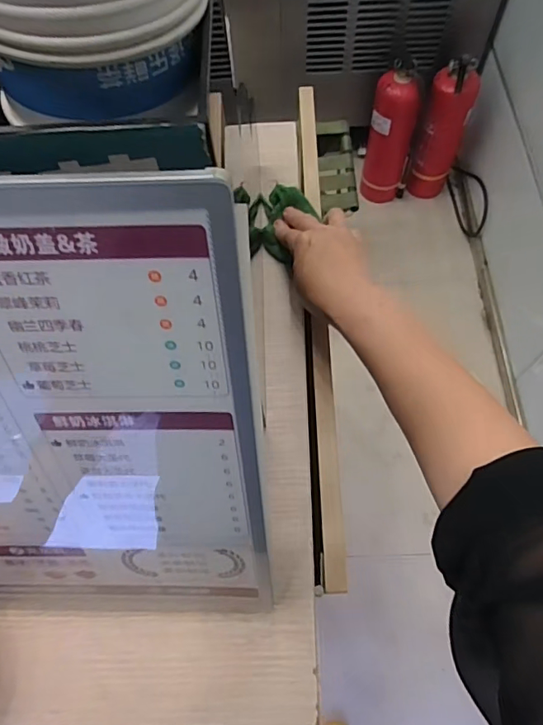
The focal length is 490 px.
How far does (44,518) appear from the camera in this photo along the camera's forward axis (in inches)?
11.25

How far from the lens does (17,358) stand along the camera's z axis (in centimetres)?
20.5

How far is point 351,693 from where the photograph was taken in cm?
105.1

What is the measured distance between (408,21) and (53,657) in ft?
4.776

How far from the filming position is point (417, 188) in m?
1.510

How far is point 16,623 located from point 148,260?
0.338 m

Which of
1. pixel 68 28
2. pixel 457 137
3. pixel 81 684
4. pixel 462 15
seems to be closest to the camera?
pixel 68 28

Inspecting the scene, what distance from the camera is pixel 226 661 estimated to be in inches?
14.01

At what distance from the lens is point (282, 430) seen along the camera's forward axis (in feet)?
1.409

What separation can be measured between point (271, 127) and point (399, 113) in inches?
34.05

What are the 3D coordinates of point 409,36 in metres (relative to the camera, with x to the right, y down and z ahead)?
(0.349, -0.821, 1.246)

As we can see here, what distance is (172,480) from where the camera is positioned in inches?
10.33

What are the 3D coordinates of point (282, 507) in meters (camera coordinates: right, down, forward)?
(0.009, 0.118, 0.401)

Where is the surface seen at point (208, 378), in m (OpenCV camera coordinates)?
(-0.027, 0.007, 0.209)

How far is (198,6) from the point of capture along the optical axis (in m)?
0.174

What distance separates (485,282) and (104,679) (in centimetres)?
133.8

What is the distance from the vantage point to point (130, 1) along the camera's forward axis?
0.156 m

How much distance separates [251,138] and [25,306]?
1.465 ft

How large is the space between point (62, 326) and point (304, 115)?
0.513 metres

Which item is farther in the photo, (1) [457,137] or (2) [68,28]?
(1) [457,137]

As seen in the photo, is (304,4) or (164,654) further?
(304,4)

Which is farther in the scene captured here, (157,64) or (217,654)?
(217,654)

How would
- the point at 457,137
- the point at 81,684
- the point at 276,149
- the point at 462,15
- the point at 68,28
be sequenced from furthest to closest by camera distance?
1. the point at 457,137
2. the point at 462,15
3. the point at 276,149
4. the point at 81,684
5. the point at 68,28
